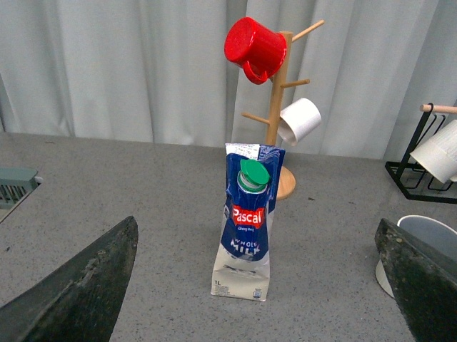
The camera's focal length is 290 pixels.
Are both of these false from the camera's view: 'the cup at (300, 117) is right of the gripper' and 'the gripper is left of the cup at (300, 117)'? no
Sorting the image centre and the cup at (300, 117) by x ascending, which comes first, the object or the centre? the centre
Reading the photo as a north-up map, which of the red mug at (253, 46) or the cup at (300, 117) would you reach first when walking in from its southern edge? the cup
